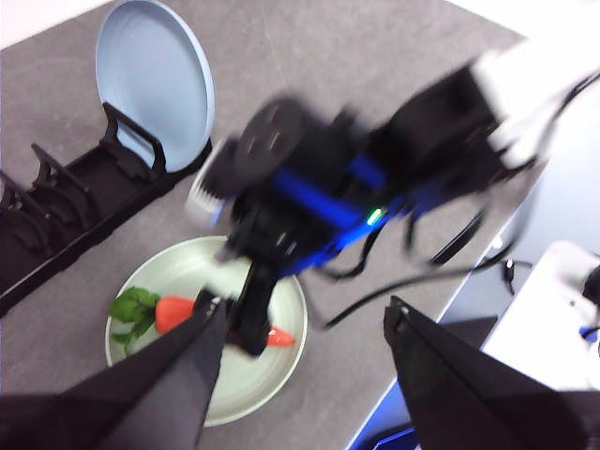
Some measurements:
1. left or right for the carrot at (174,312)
left
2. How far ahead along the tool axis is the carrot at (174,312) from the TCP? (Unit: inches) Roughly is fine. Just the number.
10
